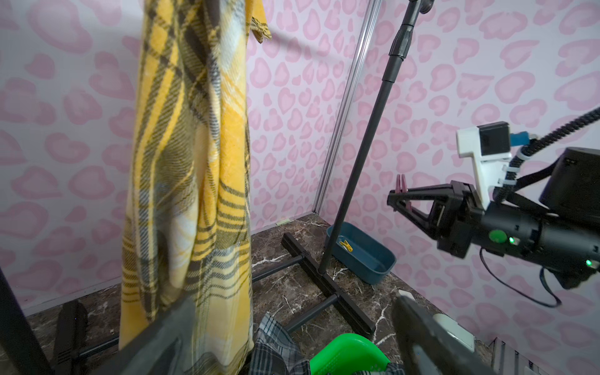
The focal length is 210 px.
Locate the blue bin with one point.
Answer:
(373, 263)

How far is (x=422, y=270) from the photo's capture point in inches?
29.82

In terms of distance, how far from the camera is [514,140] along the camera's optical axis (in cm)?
23.3

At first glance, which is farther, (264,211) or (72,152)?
(264,211)

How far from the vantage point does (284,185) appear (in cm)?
84.9

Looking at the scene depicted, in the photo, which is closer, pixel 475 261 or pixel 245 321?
pixel 245 321

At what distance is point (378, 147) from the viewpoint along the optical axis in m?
0.81

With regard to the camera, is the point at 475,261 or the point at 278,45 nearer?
the point at 278,45

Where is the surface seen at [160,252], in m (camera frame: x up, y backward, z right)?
(-0.036, -0.124, -0.079)

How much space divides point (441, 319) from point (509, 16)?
753 millimetres

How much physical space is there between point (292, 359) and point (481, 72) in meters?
0.82

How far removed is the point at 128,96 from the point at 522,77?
0.92 metres

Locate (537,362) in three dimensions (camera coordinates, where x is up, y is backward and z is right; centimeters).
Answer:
(-45.1, -57.4, 67.2)

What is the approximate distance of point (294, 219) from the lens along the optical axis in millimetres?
926

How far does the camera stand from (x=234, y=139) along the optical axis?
0.373 feet

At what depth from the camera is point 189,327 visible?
90 millimetres

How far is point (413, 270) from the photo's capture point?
2.559ft

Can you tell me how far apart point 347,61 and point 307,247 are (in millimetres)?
671
